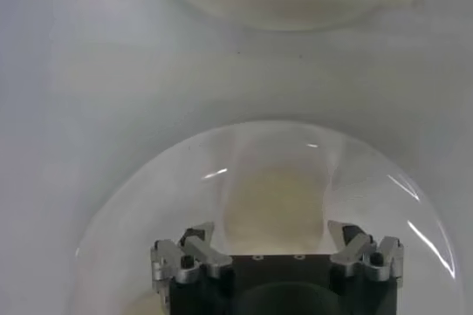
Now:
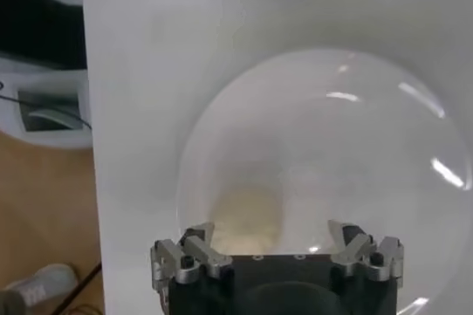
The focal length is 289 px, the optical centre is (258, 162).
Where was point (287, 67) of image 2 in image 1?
[234, 139]
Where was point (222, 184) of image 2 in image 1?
[136, 286]
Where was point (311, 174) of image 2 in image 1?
hidden
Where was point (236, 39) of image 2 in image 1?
[173, 92]
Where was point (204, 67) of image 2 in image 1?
[126, 125]
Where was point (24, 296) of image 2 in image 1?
out of view
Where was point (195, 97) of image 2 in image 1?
[111, 163]
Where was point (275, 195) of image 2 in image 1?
hidden
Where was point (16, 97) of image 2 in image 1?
out of view
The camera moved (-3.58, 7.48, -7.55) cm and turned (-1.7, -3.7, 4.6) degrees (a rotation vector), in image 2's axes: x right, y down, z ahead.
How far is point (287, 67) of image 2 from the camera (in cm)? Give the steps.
Match in image 1: (234, 139)
Lens distortion: small
Without the rotation = (234, 139) rotated by (1.7, 3.7, -4.6) degrees = (251, 132)
Disparity in y = 132 - 67 = 65 px
Pixels from centre = 132 - 162 = -30 px
Depth = (focal length * move down - pixels from centre * move ahead) / disparity = (289 * 7.48 - (-30) * (-7.55)) / 65 = (2161.72 - 226.5) / 65 = 1935.22 / 65 = 29.8 cm
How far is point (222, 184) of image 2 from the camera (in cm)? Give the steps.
Match in image 1: (136, 286)
Lens distortion: small
Without the rotation = (136, 286) rotated by (1.7, 3.7, -4.6) degrees = (168, 282)
Disparity in y = 282 - 184 = 98 px
Pixels from centre = 282 - 162 = 120 px
Depth = (focal length * move down - pixels from centre * move ahead) / disparity = (289 * 7.48 - 120 * (-7.55)) / 98 = (2161.72 - (-906)) / 98 = 3067.72 / 98 = 31.3 cm
